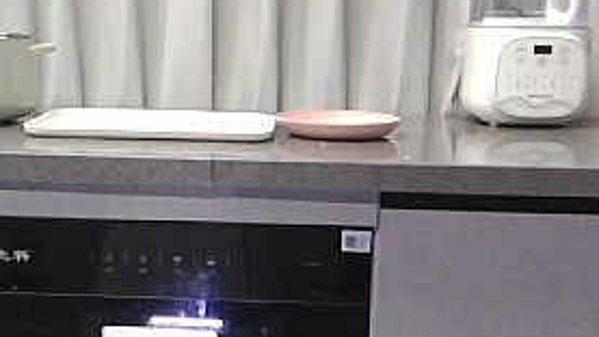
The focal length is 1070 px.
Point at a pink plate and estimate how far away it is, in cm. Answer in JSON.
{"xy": [318, 124], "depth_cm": 162.6}
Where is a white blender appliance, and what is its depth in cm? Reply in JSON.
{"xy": [526, 55], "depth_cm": 179.3}
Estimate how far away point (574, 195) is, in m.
1.432
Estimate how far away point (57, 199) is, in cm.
147.4
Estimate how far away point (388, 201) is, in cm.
145.7
